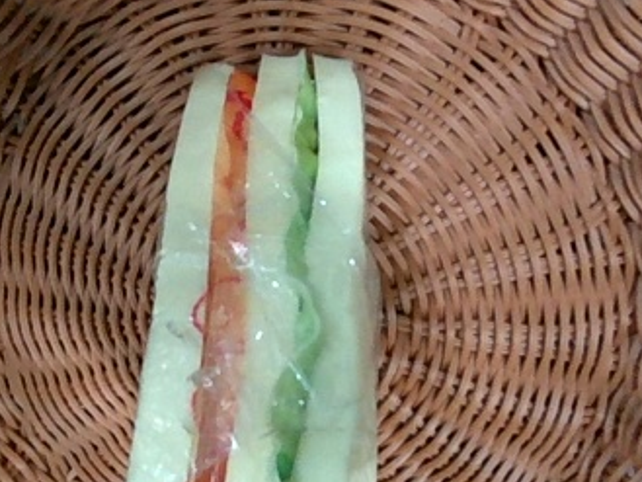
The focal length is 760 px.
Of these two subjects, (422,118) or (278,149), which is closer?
(278,149)

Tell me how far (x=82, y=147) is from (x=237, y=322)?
0.108 metres

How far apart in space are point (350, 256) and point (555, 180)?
0.080 metres

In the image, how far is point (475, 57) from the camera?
22.4 cm

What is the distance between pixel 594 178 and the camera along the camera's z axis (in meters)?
0.228

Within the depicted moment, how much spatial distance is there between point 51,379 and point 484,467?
5.95 inches

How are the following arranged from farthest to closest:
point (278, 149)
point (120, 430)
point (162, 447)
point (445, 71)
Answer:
1. point (120, 430)
2. point (445, 71)
3. point (278, 149)
4. point (162, 447)

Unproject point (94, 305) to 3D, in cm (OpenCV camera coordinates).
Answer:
(-7.7, 2.2, 25.5)

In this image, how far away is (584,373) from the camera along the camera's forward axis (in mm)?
236

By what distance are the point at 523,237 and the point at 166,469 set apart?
0.131m

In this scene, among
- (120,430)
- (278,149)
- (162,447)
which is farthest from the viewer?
(120,430)

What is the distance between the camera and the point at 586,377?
9.31 inches

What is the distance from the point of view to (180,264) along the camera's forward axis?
0.178 m

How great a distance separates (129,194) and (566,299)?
141 mm

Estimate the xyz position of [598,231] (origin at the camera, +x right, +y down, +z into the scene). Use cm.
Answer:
(8.3, -0.3, 23.0)

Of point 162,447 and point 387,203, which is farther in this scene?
point 387,203

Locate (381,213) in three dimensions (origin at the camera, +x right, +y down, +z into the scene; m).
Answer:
(0.018, -0.008, 0.232)

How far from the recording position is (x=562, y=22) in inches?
8.05

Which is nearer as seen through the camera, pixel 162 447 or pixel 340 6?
pixel 162 447

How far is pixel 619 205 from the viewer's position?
0.745 ft

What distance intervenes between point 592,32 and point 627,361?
0.102m

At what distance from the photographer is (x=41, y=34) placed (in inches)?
9.27

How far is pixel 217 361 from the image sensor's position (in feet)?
0.528
